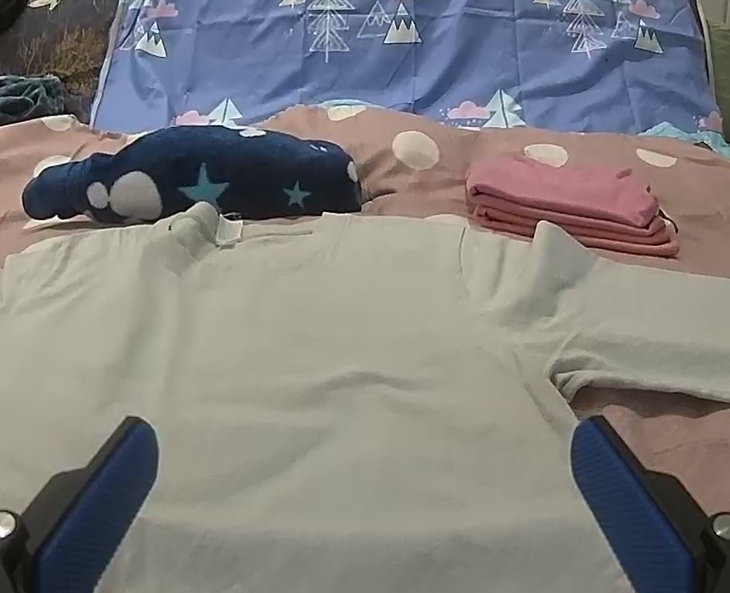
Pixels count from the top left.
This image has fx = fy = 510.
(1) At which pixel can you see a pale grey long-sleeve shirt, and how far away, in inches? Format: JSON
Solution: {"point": [312, 411], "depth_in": 10.6}
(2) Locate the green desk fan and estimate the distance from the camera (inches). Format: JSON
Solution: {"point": null, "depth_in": null}
